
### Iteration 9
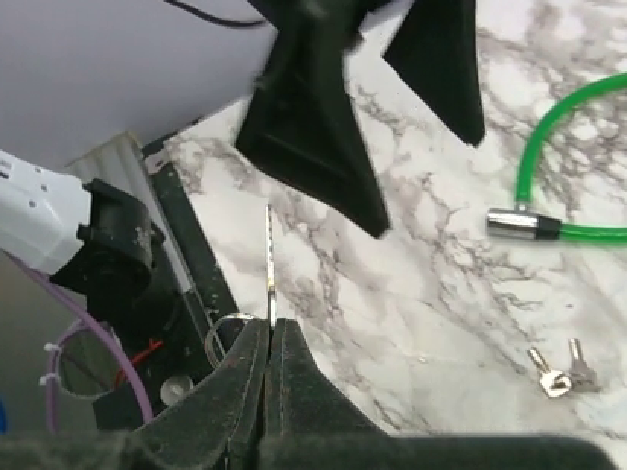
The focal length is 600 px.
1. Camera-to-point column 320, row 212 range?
About 23.2 inches.
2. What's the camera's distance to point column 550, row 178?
About 21.2 inches.
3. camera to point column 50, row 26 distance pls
About 24.7 inches.
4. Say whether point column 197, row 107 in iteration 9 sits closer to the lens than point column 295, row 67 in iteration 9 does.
No.

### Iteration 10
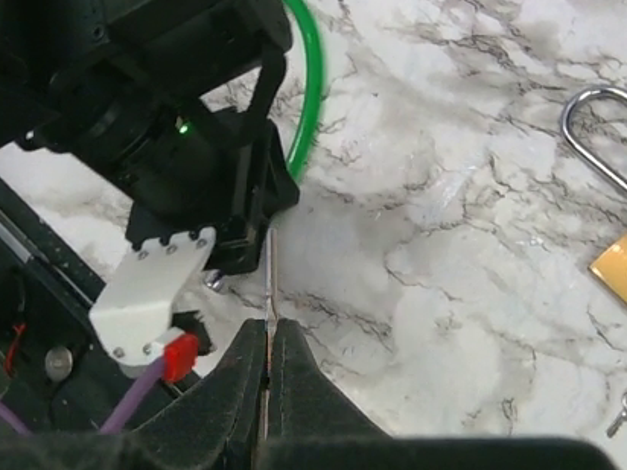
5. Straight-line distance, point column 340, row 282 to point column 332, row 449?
About 15.0 inches.
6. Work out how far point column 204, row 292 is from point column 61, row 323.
About 5.6 inches.
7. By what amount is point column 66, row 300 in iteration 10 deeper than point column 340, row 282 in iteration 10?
About 3.6 inches.

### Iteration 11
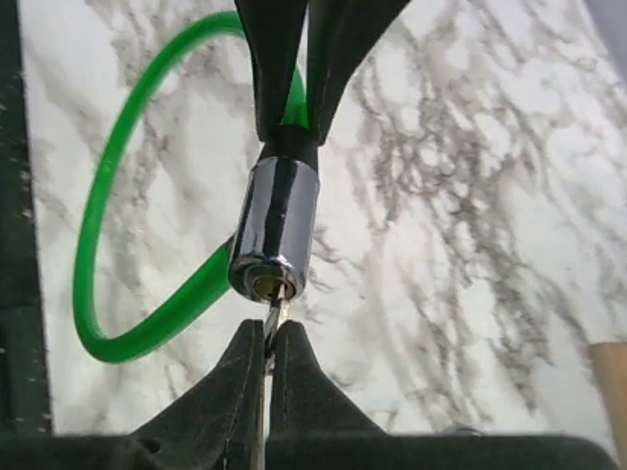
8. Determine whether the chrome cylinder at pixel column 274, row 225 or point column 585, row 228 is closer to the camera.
The chrome cylinder at pixel column 274, row 225.
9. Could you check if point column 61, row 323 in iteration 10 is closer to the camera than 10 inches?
No.
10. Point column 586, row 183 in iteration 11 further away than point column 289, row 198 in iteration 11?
Yes.

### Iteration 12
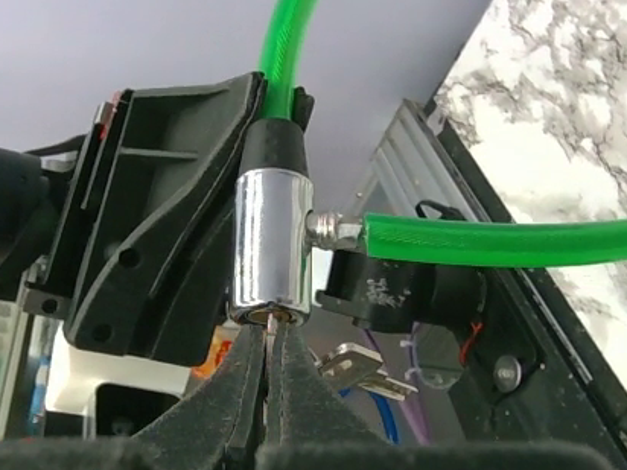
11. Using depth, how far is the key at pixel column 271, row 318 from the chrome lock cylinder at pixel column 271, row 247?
About 0.7 inches.
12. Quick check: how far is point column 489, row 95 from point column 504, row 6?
About 3.6 inches.
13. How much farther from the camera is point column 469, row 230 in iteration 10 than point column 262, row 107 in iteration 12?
8.1 inches.

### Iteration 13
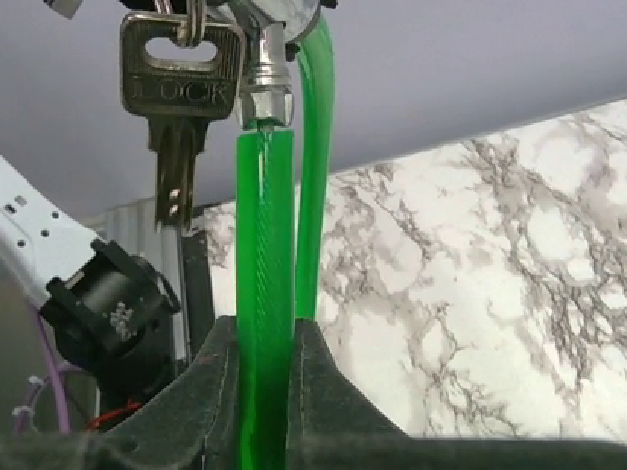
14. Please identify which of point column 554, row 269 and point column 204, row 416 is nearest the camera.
Point column 204, row 416.
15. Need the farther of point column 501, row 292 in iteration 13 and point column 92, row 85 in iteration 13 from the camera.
Point column 92, row 85 in iteration 13.
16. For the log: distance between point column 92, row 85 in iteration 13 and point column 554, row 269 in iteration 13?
About 20.8 inches.
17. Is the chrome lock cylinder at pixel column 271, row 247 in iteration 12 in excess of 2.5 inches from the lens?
Yes.
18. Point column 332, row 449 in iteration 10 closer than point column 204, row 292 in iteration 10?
Yes.
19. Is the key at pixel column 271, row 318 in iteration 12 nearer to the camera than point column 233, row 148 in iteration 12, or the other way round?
The key at pixel column 271, row 318 in iteration 12.
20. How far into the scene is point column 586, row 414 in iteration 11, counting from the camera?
About 21.0 inches.
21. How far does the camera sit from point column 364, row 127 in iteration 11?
About 22.7 inches.
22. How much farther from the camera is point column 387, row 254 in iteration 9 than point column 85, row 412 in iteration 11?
6.2 inches.
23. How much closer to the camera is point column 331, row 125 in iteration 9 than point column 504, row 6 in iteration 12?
13.8 inches.
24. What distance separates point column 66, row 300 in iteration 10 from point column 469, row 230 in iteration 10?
About 13.4 inches.
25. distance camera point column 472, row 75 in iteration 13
About 30.0 inches.
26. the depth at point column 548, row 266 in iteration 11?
About 23.3 inches.
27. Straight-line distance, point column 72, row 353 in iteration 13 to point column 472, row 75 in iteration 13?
About 22.6 inches.
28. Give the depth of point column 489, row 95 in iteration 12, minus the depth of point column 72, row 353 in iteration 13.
5.4 inches.
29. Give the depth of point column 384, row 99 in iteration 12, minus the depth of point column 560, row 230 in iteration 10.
15.0 inches.
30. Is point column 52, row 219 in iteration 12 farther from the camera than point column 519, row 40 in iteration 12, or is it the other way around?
Point column 519, row 40 in iteration 12.
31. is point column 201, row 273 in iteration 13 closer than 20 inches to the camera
No.
